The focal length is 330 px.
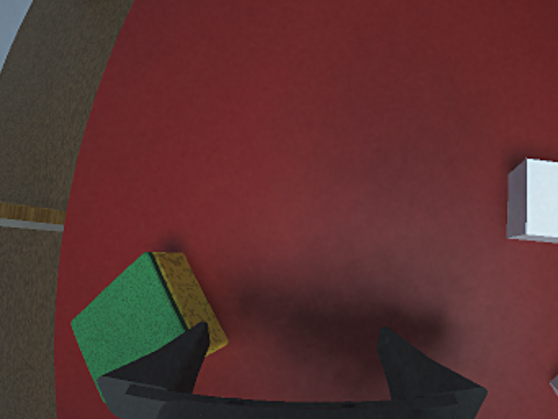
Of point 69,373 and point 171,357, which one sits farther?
point 69,373

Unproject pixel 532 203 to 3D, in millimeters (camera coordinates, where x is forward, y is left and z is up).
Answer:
(119, -112, 5)

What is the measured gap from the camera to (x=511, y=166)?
0.153 meters

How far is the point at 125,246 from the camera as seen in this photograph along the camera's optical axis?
24.9 cm

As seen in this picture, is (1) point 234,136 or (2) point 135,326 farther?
(1) point 234,136

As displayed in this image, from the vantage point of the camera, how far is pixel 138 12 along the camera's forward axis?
29.4cm

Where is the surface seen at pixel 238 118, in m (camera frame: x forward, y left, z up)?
(0.223, 0.028, 0.062)

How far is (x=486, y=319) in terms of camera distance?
148 mm

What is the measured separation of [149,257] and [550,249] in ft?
0.756

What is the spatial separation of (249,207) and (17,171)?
2806 mm

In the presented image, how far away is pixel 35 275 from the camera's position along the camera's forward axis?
70.83 inches

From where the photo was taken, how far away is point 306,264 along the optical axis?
0.191m

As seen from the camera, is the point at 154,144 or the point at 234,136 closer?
the point at 234,136

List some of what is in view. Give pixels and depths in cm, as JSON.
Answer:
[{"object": "sponge", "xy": [143, 313], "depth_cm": 18.6}]

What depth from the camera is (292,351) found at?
18.7cm

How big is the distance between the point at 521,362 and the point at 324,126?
18.0 cm

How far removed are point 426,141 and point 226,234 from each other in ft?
0.442

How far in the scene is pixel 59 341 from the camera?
0.278m
